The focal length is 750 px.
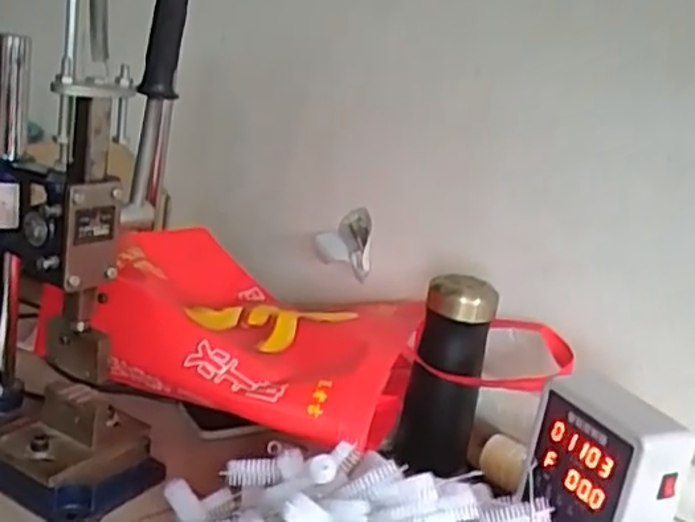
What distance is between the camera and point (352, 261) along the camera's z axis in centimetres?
104.0

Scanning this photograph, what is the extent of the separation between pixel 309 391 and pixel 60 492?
0.222m

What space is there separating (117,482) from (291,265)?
55.9cm

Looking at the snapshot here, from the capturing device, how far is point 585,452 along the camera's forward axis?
23.16 inches

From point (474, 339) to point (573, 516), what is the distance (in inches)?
7.77

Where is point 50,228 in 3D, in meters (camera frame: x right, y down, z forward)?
(-0.240, -0.026, 0.604)

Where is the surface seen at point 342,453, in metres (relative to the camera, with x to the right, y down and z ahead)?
(-0.004, 0.153, 0.604)

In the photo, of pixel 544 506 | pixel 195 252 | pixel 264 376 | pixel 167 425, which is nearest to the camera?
pixel 544 506

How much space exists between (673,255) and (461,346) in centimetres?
23.4

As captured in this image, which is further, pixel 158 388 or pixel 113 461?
pixel 158 388

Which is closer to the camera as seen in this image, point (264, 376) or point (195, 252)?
point (264, 376)

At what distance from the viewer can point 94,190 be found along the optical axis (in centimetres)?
60.1

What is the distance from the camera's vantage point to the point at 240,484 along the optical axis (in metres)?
0.634

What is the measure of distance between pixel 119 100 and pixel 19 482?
33.4 centimetres

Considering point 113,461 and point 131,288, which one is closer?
point 113,461

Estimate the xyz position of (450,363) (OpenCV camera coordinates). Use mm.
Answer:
(104, 103, 759)

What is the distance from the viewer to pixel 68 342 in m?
0.641

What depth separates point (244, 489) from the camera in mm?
633

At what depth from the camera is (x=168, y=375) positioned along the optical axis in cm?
72.2

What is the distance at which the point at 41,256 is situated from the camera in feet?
2.001

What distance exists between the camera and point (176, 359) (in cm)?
72.5

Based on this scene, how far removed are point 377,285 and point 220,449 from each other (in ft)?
1.162

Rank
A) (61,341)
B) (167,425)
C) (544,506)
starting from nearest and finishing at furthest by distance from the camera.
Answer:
(544,506), (61,341), (167,425)
